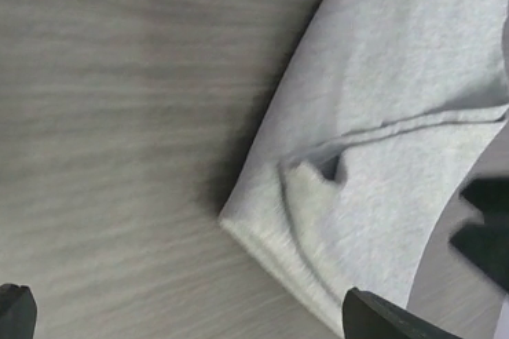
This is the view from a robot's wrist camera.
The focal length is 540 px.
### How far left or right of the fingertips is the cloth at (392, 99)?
Right by 5.0 in

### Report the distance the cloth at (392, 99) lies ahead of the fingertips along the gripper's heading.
7.7 in

